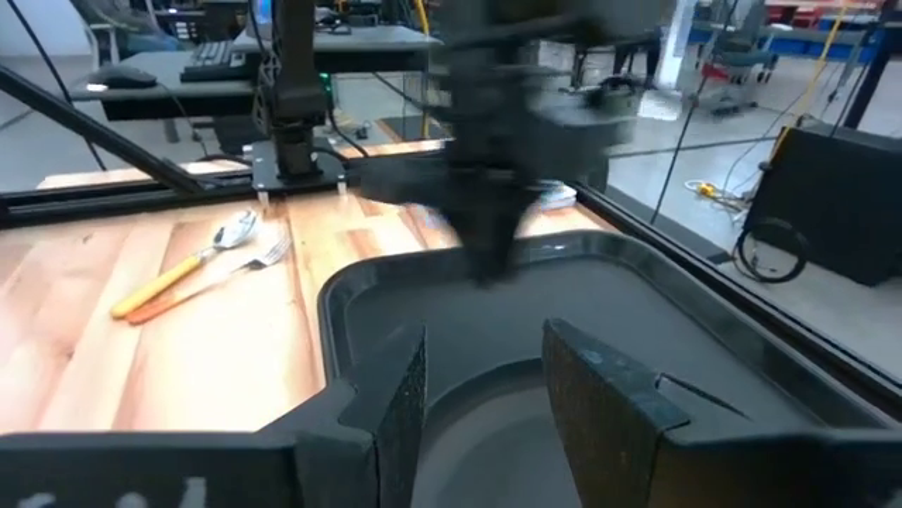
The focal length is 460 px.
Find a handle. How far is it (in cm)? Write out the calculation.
Location: (186, 267)
Edges: (111, 316), (202, 257)
Apparent span = sqrt((202 - 111)**2 + (316 - 257)**2) = 108 px
Actual span ~ 10.2 cm
Depth = focal length * actual span / apparent span = 460 * 10.2 / 108 = 43.4 cm
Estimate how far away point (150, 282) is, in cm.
45.2
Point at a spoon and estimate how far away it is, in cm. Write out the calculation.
Location: (240, 227)
Edges: (115, 318), (257, 216)
Apparent span = sqrt((257 - 115)**2 + (318 - 216)**2) = 175 px
Actual span ~ 19.4 cm
Depth = focal length * actual span / apparent span = 460 * 19.4 / 175 = 51.0 cm
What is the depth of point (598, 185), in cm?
71.8
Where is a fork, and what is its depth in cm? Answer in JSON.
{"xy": [261, 261], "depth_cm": 49.7}
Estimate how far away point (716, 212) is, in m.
2.634
